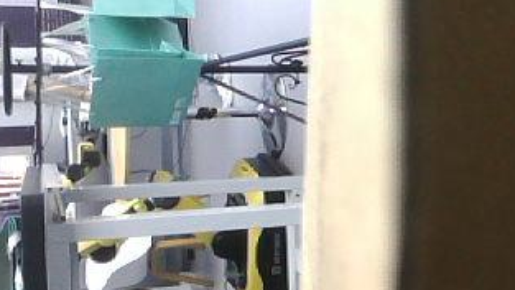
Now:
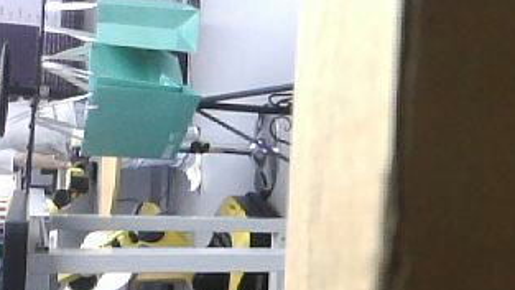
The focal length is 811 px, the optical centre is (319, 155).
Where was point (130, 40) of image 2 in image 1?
[128, 10]
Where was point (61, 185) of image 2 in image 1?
[73, 160]
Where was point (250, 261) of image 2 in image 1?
[267, 216]
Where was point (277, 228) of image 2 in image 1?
[290, 185]
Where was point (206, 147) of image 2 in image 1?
[213, 112]
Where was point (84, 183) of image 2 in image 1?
[96, 157]
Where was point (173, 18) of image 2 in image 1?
out of view
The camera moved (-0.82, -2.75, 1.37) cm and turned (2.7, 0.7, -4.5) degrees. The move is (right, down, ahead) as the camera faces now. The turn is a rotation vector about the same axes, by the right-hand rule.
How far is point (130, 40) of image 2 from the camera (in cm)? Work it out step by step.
Match in image 1: (128, 10)
Lens distortion: small
Without the rotation = (128, 10) rotated by (-2.7, -0.7, 4.5) degrees = (129, 34)
Disparity in y = 34 - 40 = -6 px, too small to triangulate
Depth: about 303.9 cm
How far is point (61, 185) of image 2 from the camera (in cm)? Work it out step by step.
Match in image 1: (73, 160)
Lens distortion: small
Without the rotation = (73, 160) rotated by (-2.7, -0.7, 4.5) degrees = (61, 178)
Disparity in y = 178 - 185 = -7 px, too small to triangulate
Depth: about 386.8 cm
